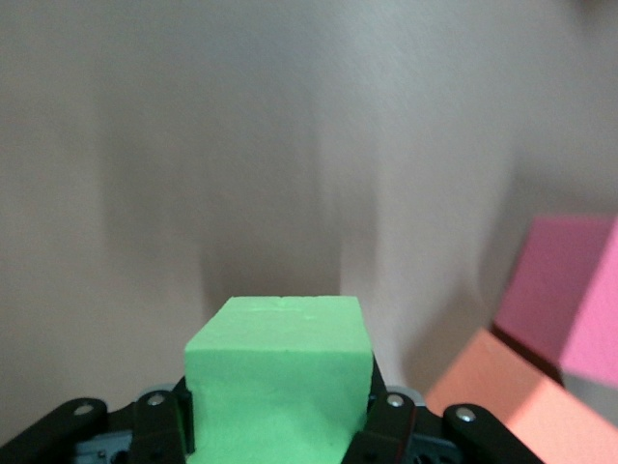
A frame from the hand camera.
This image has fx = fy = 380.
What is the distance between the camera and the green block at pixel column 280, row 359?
114 millimetres
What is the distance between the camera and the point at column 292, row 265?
200 millimetres
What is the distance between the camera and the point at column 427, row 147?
194 millimetres
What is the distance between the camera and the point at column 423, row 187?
196 millimetres
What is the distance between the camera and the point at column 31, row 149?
200 millimetres
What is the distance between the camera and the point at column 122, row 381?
208 millimetres
